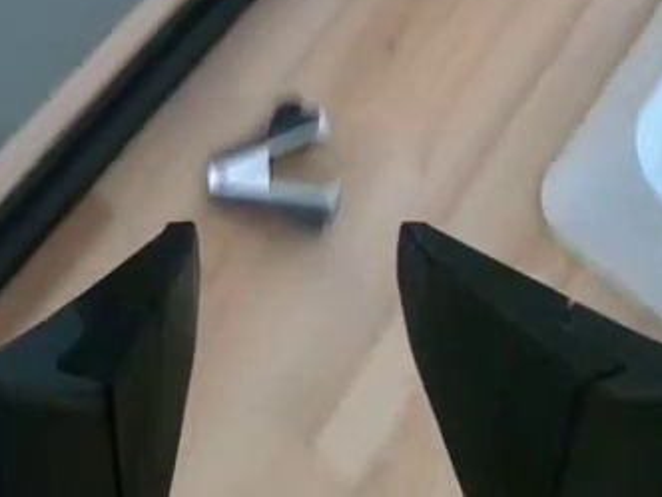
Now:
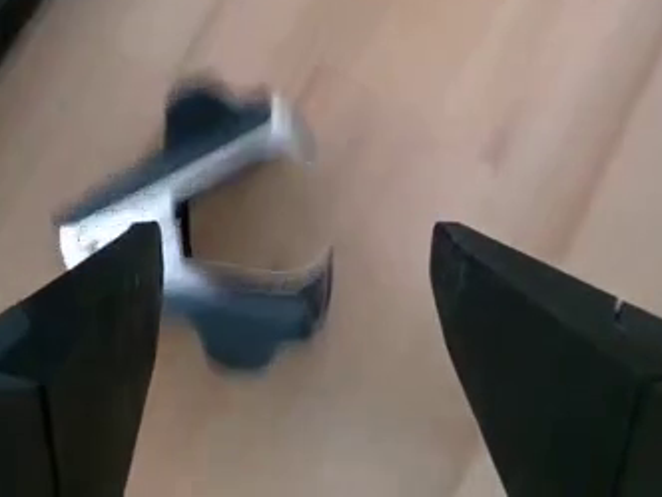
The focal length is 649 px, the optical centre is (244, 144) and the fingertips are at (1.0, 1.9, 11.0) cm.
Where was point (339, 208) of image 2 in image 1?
[346, 172]
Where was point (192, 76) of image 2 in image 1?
[285, 94]
